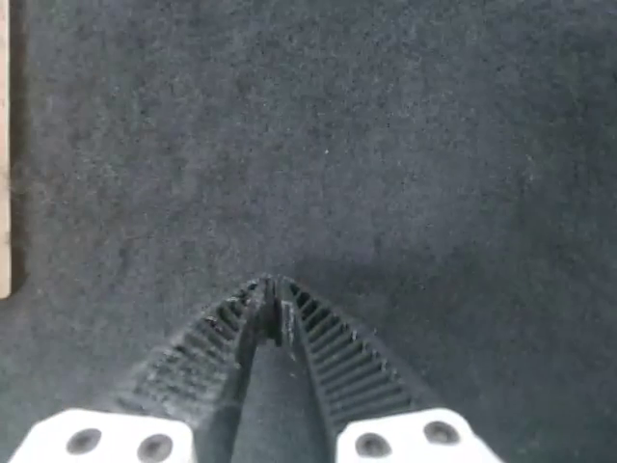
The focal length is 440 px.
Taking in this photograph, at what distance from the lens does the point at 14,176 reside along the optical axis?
0.135m

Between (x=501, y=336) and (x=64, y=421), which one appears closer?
(x=64, y=421)

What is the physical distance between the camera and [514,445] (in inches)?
5.69

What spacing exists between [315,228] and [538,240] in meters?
0.071

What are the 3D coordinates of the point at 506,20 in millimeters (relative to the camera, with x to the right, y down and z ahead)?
(64, -64, 138)

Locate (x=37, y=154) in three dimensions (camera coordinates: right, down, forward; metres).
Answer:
(-0.082, -0.022, 0.136)

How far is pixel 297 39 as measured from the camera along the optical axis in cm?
13.7

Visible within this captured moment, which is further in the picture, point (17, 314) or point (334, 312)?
point (17, 314)

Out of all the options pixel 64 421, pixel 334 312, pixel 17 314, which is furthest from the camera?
pixel 17 314

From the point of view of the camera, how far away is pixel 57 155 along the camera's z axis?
136 mm

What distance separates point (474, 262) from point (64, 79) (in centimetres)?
14.2

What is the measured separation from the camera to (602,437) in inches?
5.69

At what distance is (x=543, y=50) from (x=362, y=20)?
0.189 ft

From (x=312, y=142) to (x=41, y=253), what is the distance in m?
0.090

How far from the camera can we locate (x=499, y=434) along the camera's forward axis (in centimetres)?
14.5

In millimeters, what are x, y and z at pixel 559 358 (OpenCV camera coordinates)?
(84, 44, 143)

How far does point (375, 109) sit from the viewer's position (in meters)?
0.137

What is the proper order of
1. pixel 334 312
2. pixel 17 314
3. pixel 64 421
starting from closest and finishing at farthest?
pixel 64 421 → pixel 334 312 → pixel 17 314

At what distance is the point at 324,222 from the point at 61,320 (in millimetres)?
86

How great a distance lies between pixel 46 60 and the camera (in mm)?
137

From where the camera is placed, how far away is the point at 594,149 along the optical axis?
138 mm

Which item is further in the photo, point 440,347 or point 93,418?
point 440,347

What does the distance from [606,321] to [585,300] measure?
10 mm
